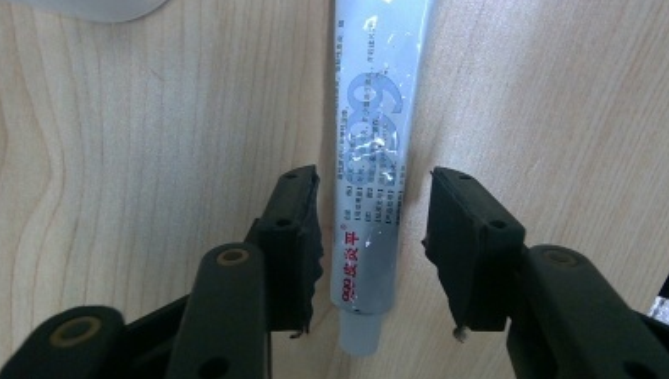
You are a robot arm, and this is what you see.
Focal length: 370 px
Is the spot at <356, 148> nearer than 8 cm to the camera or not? no
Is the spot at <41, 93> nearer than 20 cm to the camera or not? yes
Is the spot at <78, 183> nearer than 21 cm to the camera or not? yes
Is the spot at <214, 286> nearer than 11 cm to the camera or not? yes
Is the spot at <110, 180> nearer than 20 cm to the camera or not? yes
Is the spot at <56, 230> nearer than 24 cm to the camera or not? yes
